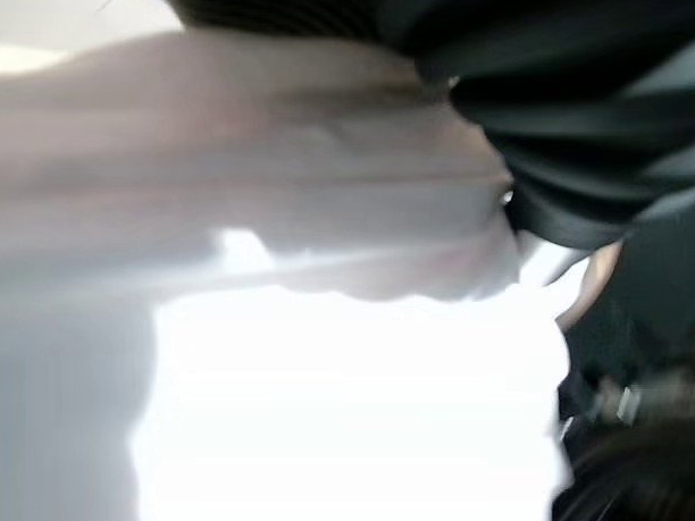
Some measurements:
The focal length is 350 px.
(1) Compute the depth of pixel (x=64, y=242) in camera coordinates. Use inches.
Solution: Close to 4.2 inches.
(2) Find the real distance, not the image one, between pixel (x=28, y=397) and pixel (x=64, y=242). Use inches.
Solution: That's roughly 1.8 inches.
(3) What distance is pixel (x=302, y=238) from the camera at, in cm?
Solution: 10.7 centimetres from the camera.
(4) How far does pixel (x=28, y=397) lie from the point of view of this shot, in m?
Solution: Its depth is about 0.098 metres.
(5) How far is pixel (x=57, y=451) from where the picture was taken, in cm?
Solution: Approximately 9.7 centimetres.
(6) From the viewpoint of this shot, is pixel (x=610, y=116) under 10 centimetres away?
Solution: Yes
